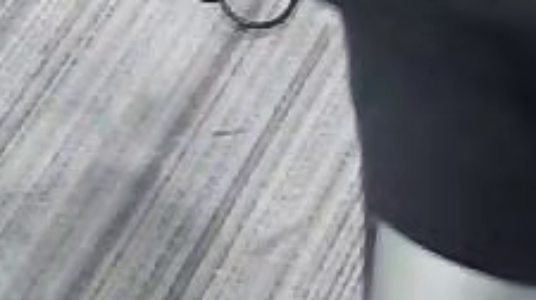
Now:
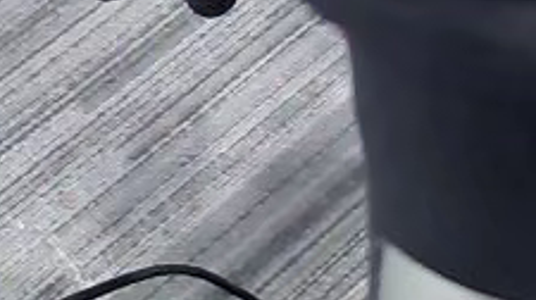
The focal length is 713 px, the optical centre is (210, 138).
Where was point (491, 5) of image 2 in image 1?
on the gripper
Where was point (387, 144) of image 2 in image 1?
on the gripper
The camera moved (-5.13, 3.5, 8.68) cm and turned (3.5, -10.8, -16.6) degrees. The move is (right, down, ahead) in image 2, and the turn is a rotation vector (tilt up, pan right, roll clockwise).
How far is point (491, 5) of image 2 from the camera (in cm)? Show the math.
Same point in image 1: it moves with the camera, so can't triangulate
Depth ~ 6.1 cm
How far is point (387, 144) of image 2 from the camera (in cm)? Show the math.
Same point in image 1: it moves with the camera, so can't triangulate
Depth ~ 7.7 cm
